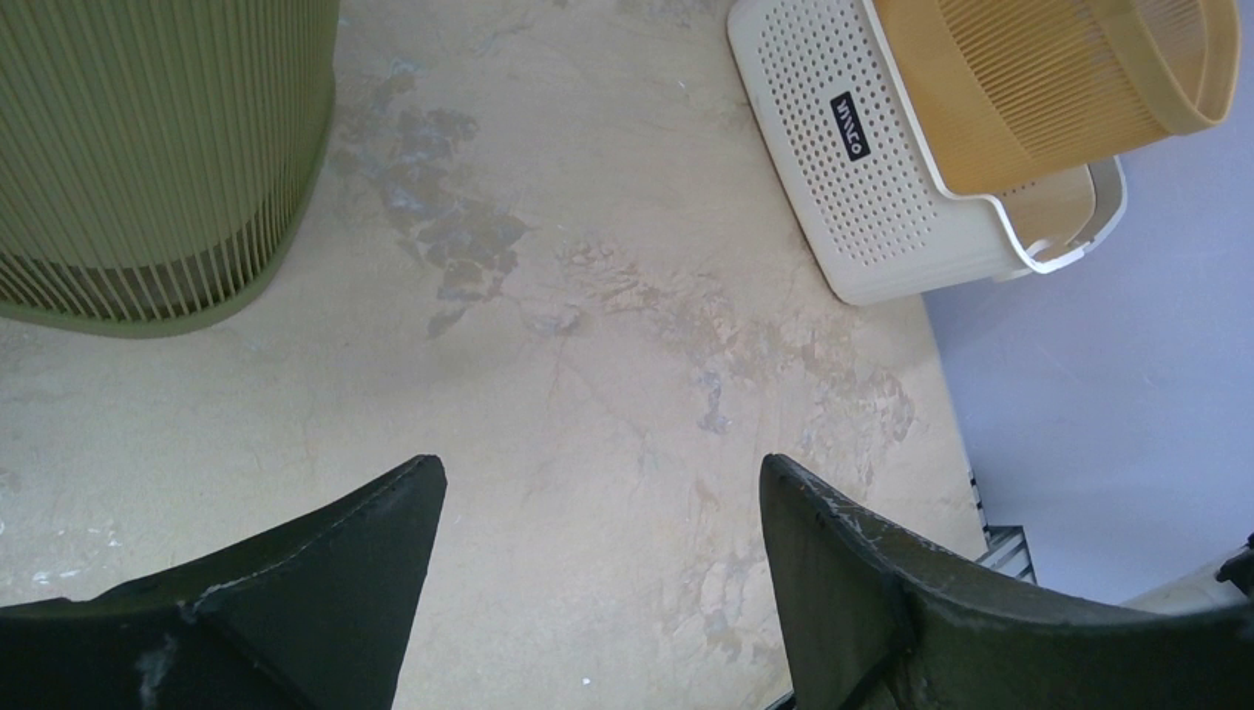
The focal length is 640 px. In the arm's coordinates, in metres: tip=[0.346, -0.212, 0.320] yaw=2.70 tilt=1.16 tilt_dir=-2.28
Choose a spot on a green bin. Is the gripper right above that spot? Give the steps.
Green bin: at (150, 148)
Spot straight below the gripper: (365, 495)
Gap right in the picture ≈ -0.110 m
Gap up in the picture ≈ 0.099 m
Picture right, in the arm's axes = (cos(yaw), sin(yaw)) = (cos(2.70), sin(2.70)) = (-0.904, 0.427)
Picture up, in the arm's axes = (-sin(yaw), cos(yaw)) = (-0.427, -0.904)
Move = gap right × picture right + gap up × picture up = -0.110 × (-0.904, 0.427) + 0.099 × (-0.427, -0.904) = (0.057, -0.136) m
New position = tip + move = (0.346, -0.212) + (0.057, -0.136) = (0.403, -0.348) m
Distance to move = √(0.057² + (-0.136)²) = 0.147 m
Lined up (within 0.02 m)? 0.147 ≥ 0.02, so no
